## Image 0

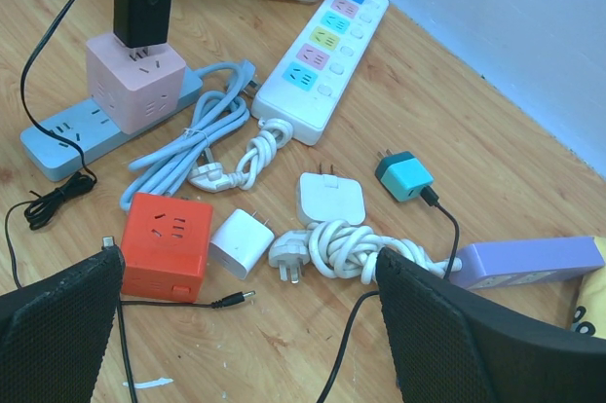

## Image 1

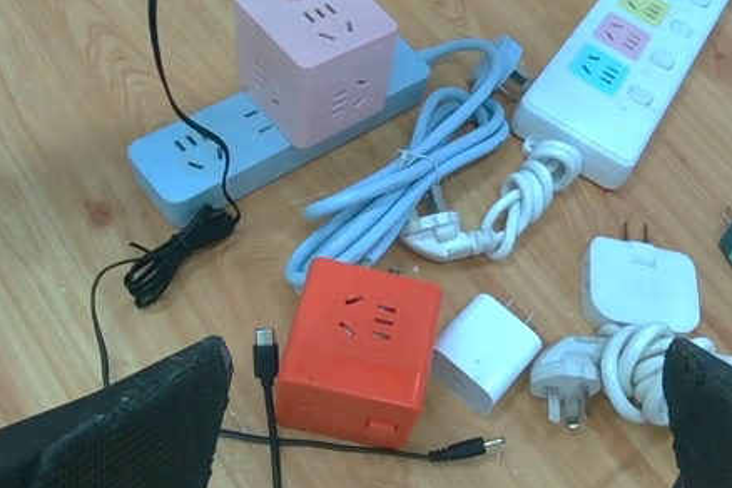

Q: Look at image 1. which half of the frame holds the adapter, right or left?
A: Right
